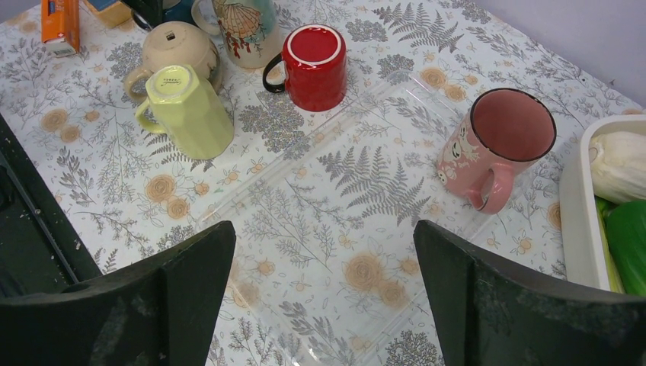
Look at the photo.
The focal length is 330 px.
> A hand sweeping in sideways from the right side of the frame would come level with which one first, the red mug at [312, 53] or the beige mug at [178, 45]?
the red mug
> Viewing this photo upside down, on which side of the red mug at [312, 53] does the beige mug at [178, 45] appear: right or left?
right
